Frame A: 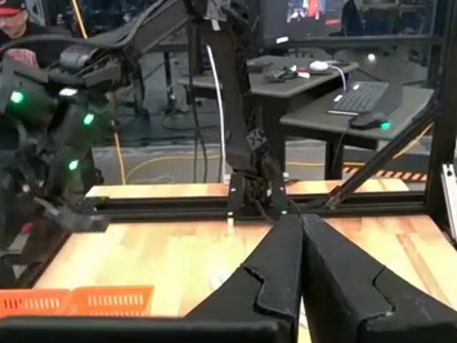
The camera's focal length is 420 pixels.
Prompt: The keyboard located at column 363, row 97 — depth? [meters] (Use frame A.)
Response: 1.297 m

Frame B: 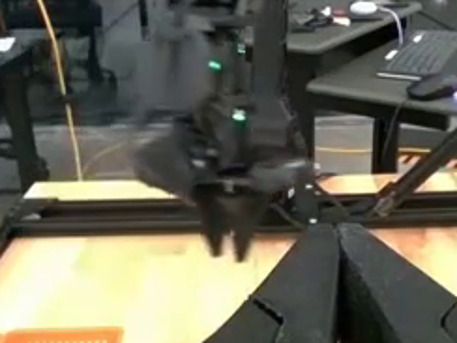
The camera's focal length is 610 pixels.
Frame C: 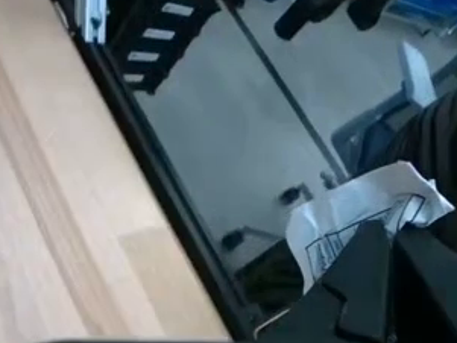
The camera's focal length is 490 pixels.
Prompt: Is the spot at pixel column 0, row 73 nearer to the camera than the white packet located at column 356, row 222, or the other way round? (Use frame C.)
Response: the white packet located at column 356, row 222

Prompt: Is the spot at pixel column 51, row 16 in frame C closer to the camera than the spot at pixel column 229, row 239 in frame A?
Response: yes

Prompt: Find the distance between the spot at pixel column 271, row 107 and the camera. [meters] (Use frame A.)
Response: 1.202 m

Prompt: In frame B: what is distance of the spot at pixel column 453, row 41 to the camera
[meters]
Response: 1.364 m

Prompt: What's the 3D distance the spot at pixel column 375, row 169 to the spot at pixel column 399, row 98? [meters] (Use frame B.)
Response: 0.224 m

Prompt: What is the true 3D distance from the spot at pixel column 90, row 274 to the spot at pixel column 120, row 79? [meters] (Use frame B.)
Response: 2.886 m

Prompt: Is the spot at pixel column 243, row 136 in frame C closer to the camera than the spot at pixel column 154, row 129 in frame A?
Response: yes

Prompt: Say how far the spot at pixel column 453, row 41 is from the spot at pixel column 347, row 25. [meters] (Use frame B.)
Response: 0.262 m

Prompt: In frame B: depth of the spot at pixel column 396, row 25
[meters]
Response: 1.363 m

